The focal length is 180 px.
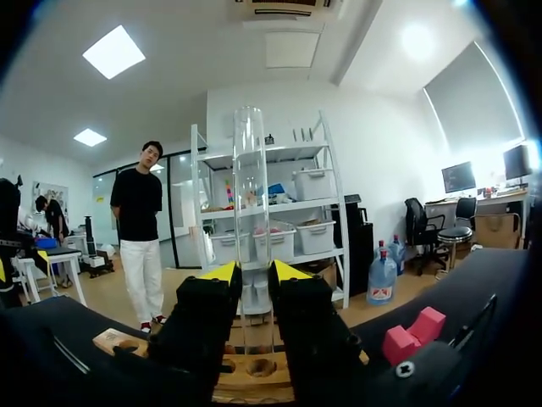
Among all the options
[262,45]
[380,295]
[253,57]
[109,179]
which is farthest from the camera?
[109,179]

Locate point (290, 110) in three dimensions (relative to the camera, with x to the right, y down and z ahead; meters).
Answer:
(0.352, -1.009, 1.891)

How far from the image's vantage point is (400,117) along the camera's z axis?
175.8cm

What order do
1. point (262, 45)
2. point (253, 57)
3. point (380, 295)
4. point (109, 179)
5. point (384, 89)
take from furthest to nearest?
point (109, 179), point (384, 89), point (253, 57), point (262, 45), point (380, 295)

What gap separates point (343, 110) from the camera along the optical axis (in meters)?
1.84

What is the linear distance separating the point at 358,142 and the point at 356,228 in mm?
1041

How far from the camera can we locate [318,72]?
5.722ft

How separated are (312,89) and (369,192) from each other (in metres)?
1.44

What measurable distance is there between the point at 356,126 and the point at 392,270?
1.64 meters

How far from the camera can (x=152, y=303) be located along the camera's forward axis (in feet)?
4.03

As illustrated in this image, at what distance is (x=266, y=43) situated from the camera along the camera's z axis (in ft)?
4.26

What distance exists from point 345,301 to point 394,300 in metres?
0.48

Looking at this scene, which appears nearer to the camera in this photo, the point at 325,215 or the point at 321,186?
the point at 321,186

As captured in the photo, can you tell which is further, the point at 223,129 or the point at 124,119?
the point at 124,119

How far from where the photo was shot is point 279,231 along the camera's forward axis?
3.913ft

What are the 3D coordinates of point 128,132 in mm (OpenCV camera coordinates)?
(-2521, -1242, 2585)

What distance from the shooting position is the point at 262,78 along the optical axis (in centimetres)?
187.0

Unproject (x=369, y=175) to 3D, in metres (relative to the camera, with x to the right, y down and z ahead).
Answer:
(1.260, -0.256, 1.766)

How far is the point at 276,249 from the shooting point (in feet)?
3.92

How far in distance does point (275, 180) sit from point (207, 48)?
1.60 m

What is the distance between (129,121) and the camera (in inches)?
89.34

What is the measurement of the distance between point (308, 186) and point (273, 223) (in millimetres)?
404

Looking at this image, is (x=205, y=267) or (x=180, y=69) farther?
(x=180, y=69)
